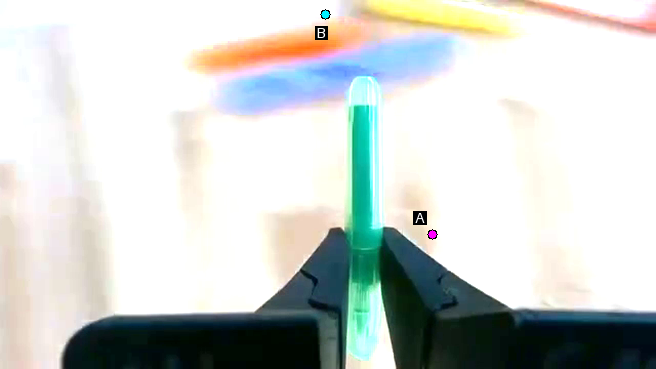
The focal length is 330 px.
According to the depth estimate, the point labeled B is 0.18 m from the camera.
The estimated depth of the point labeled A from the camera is 0.18 m.
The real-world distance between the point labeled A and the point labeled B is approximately 0.13 m.
